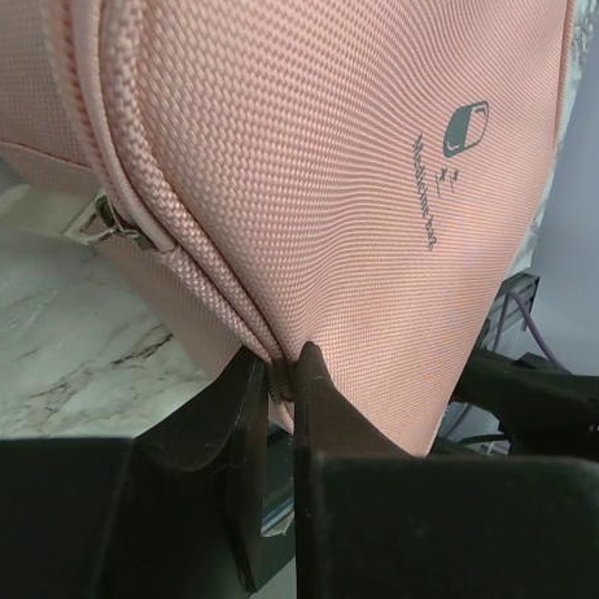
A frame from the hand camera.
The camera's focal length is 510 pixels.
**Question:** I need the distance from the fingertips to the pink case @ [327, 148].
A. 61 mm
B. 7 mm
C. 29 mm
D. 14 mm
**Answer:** A. 61 mm

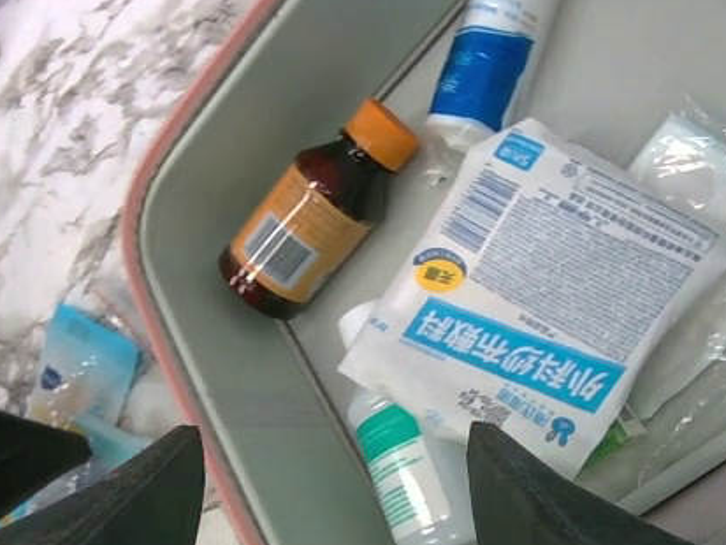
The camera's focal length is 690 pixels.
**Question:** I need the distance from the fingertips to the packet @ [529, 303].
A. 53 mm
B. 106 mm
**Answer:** B. 106 mm

